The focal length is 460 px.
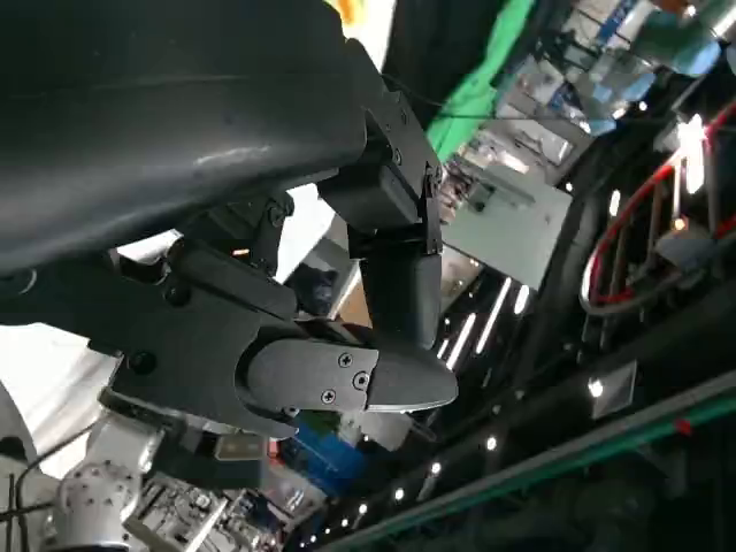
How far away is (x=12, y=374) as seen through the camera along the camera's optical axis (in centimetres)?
29.2

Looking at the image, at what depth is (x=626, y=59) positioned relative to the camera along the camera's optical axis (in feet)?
3.30

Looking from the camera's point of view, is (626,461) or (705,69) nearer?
(705,69)

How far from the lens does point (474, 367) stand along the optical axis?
4530mm

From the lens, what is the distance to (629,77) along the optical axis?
3.338ft

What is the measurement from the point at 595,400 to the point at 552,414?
1.202 feet

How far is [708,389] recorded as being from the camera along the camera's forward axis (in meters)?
1.70

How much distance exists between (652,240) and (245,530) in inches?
166.83

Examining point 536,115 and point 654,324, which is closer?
point 654,324

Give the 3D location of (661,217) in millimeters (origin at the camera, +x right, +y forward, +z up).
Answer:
(2149, 3353, 449)

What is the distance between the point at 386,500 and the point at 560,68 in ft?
12.80

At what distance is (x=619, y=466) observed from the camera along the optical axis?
224.6 cm

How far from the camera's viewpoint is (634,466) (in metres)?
2.19

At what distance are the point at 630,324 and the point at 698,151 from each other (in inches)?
67.06

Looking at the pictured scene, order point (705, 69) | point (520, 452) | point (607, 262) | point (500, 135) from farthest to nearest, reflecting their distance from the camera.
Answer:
1. point (500, 135)
2. point (607, 262)
3. point (520, 452)
4. point (705, 69)

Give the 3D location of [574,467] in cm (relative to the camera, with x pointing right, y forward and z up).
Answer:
(99.5, 223.3, -94.8)

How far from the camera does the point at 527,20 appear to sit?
0.94 meters

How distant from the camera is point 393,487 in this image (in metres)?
4.05

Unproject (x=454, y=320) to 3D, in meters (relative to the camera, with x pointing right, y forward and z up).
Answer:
(0.925, 5.211, -0.490)

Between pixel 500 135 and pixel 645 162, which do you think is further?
pixel 500 135

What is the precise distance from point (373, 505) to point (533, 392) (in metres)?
1.89

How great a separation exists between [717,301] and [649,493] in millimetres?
951

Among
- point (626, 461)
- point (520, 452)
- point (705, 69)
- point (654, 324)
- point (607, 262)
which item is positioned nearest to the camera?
point (705, 69)
